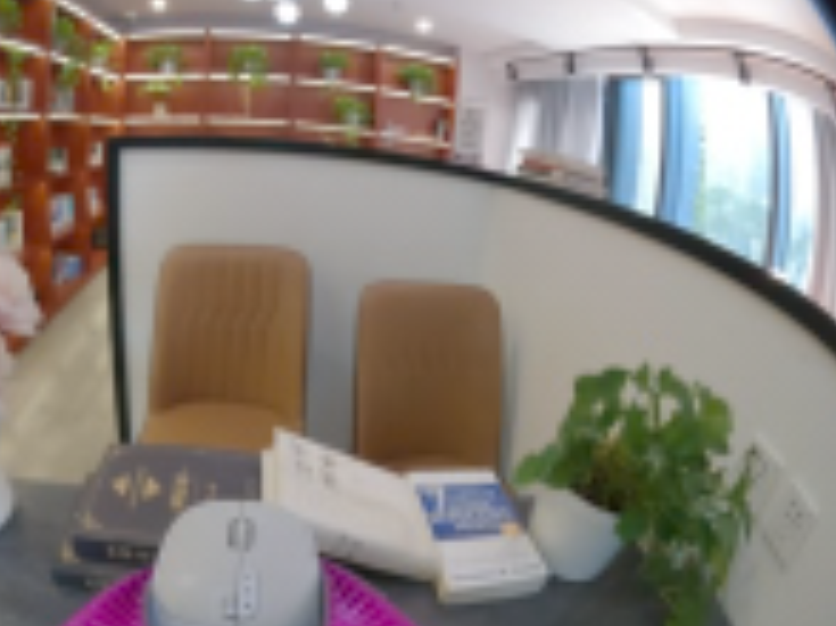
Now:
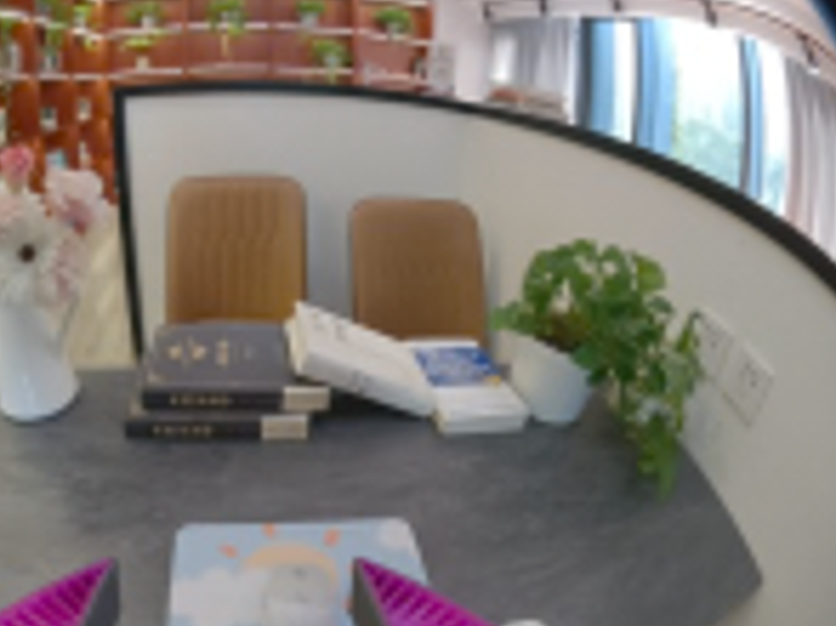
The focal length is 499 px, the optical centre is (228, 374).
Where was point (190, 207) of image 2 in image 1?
[182, 279]
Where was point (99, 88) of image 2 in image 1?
[113, 133]
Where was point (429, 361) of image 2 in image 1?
[436, 504]
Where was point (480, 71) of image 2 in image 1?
[504, 135]
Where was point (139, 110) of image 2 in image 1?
[135, 165]
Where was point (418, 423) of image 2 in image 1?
[414, 589]
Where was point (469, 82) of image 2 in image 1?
[495, 148]
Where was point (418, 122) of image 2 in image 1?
[439, 192]
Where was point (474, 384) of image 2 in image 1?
[488, 535]
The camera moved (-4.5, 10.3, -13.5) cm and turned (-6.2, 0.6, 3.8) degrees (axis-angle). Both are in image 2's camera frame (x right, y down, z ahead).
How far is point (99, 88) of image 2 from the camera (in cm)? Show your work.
Same point in image 1: (113, 133)
Lens distortion: too large to triangulate
Depth ≈ 402.8 cm
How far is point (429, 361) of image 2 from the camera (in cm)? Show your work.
Same point in image 1: (436, 504)
Lens distortion: too large to triangulate
Depth ≈ 73.1 cm
